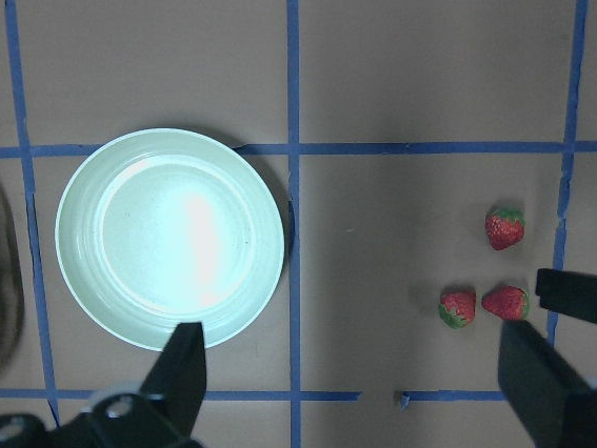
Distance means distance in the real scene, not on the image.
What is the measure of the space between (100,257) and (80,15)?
20.7cm

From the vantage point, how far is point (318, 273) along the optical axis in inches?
17.67

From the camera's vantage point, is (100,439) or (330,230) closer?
(100,439)

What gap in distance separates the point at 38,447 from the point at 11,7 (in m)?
0.435

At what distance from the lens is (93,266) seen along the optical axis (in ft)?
1.460

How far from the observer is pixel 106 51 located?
0.418 m

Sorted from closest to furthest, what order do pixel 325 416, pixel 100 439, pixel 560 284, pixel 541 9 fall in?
pixel 100 439 < pixel 560 284 < pixel 541 9 < pixel 325 416

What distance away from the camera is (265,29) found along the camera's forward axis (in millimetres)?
408

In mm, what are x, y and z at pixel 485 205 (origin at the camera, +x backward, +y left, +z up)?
(-428, -165, 16)

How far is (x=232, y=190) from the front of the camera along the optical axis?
428 mm

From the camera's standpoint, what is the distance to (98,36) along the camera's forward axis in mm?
416

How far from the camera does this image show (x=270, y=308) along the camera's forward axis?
0.458 m

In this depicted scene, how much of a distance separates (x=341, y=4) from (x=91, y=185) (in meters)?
0.259

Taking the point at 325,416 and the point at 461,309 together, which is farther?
the point at 325,416

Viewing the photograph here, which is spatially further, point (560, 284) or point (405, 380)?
point (405, 380)

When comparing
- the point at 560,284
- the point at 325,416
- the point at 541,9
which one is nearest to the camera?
the point at 560,284

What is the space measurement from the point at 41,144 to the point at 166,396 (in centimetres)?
39.5

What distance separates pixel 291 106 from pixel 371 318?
0.670 ft

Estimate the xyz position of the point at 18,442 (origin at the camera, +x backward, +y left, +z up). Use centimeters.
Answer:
(-9.2, 5.1, -4.0)

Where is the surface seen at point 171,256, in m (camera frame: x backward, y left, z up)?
(-0.447, 0.114, -0.029)

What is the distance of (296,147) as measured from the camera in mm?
426

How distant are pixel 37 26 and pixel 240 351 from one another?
334mm

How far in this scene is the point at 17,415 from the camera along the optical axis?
100mm
